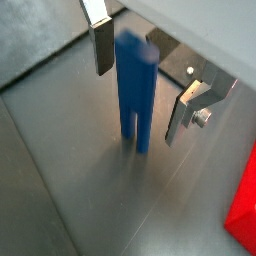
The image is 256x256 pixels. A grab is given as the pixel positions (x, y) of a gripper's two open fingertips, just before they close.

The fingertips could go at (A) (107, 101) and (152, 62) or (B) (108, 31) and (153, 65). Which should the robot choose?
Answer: A

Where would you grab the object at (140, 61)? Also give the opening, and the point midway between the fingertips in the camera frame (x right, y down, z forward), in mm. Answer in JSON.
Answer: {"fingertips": [[110, 54], [171, 121]], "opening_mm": 86, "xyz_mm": [11, -32, 145]}

